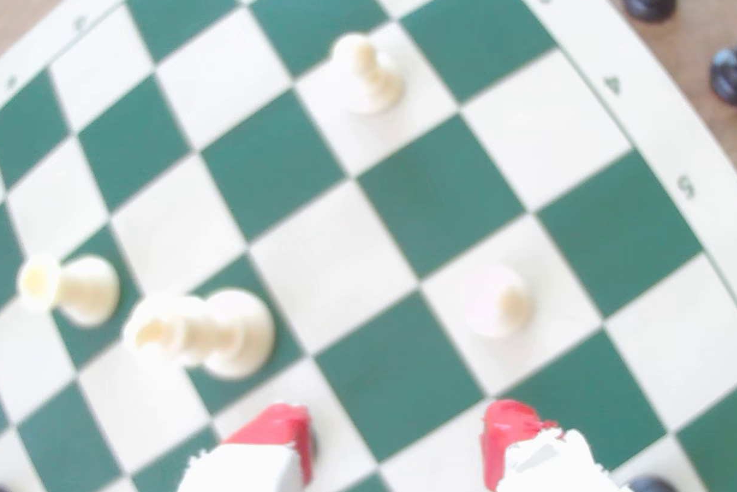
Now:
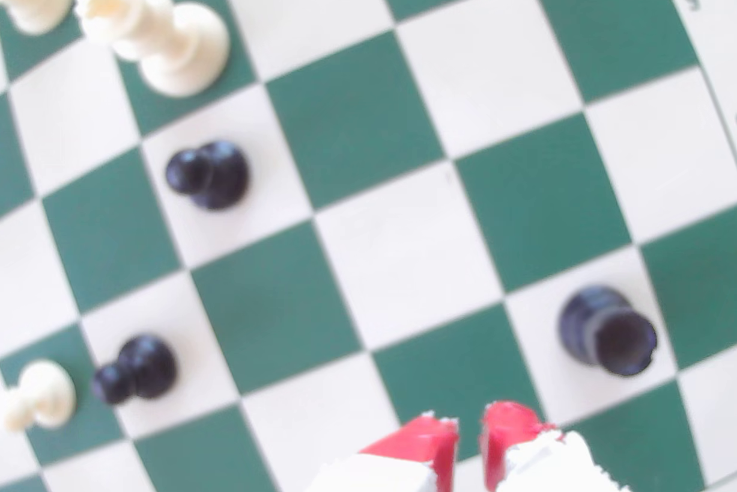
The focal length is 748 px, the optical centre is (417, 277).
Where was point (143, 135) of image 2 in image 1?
[212, 414]
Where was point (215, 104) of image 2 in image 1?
[272, 381]
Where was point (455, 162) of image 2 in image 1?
[498, 399]
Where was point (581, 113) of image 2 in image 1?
[602, 328]
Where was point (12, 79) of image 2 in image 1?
[78, 367]
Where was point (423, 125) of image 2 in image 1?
[463, 372]
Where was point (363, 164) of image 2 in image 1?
[416, 416]
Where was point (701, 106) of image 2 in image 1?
[712, 289]
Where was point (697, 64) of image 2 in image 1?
[701, 251]
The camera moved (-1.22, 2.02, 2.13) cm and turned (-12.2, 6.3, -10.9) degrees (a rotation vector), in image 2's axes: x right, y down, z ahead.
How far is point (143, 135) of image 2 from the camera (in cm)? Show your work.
Same point in image 1: (212, 414)
Lens distortion: too large to triangulate
Depth ~ 18.2 cm
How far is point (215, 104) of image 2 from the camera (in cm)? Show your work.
Same point in image 1: (272, 381)
Lens distortion: too large to triangulate
Depth ~ 18.1 cm
